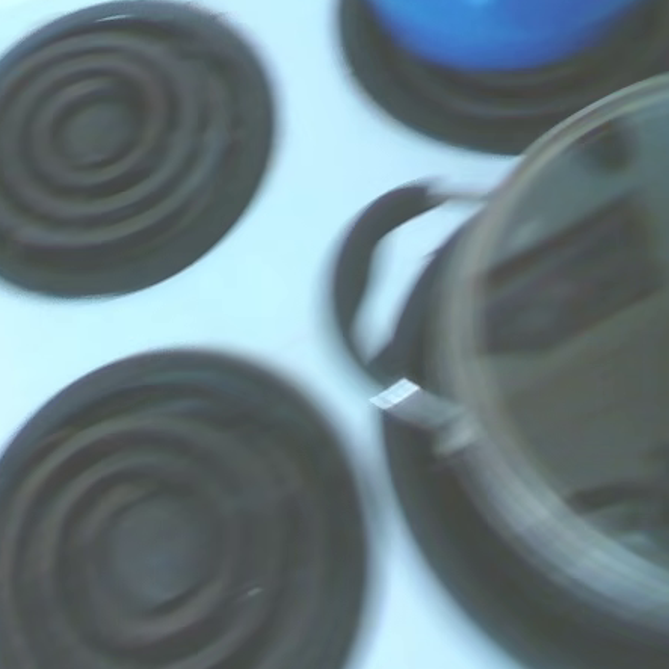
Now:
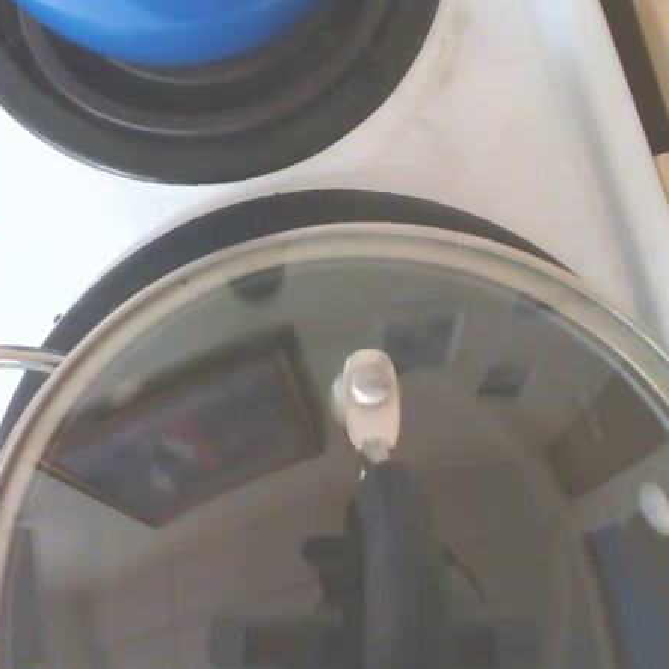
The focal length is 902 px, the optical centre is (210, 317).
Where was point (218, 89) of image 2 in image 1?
[549, 87]
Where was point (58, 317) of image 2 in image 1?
[434, 253]
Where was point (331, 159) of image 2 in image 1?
hidden
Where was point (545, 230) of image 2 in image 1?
out of view
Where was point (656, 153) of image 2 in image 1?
out of view
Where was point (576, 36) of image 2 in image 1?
out of view
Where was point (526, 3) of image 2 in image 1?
out of view
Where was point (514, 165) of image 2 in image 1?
out of view
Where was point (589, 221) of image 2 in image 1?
out of view
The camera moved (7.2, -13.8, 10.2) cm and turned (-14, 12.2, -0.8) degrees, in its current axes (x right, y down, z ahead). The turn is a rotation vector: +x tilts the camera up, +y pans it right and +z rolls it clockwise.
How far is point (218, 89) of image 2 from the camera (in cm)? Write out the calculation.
In image 1: (549, 87)
Lens distortion: small
Corrected for the turn = (549, 87) rotated by (14, -12.2, 0.8) degrees = (369, -144)
Parallax in y = -144 - 89 = -233 px
Pixels from centre = -144 - 317 = -461 px
Depth = (focal length * move down - pixels from centre * move ahead) / parallax = (902 * (-13.8) - (-461) * 10.2) / (-233) = (-12447.6 - (-4702.2)) / (-233) = -7745.4 / (-233) = 33.2 cm
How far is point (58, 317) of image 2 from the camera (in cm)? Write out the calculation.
In image 1: (434, 253)
Lens distortion: small
Corrected for the turn = (434, 253) rotated by (14, -12.2, 0.8) degrees = (245, 30)
Parallax in y = 30 - 317 = -287 px
Pixels from centre = 30 - 317 = -287 px
Depth = (focal length * move down - pixels from centre * move ahead) / parallax = (902 * (-13.8) - (-287) * 10.2) / (-287) = (-12447.6 - (-2927.4)) / (-287) = -9520.2 / (-287) = 33.2 cm
